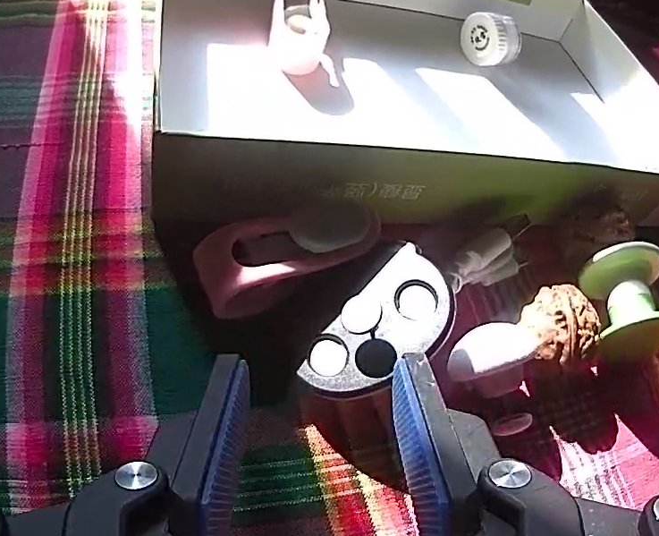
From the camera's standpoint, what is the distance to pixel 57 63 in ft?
0.61

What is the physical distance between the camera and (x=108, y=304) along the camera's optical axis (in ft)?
0.46

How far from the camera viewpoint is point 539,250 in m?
0.19

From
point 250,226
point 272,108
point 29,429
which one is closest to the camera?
point 29,429

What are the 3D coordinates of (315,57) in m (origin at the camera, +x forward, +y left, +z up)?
(0.210, 0.006, 0.084)

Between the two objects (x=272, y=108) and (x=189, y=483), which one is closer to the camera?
(x=189, y=483)

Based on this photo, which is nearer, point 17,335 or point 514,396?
point 17,335

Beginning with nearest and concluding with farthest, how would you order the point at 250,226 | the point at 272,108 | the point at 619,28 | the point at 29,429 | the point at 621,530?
1. the point at 621,530
2. the point at 29,429
3. the point at 250,226
4. the point at 272,108
5. the point at 619,28

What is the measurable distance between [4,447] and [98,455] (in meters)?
0.02

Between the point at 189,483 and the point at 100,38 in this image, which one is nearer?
the point at 189,483

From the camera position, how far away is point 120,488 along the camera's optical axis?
0.08 m

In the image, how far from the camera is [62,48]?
18.9 centimetres

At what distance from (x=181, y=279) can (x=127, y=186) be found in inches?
1.48

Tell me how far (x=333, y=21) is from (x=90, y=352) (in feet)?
0.62

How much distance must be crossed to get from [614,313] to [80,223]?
171 millimetres

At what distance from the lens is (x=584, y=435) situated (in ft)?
0.51

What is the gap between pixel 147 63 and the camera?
0.20 meters

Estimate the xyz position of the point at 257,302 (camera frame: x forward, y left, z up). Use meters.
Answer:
(0.139, 0.018, -0.009)

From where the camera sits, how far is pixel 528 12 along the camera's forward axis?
0.919 feet

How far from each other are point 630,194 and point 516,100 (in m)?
0.08

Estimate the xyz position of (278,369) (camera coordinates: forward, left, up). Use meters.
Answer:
(0.144, 0.013, -0.027)

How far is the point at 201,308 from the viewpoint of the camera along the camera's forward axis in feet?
0.48

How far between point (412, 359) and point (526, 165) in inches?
3.24
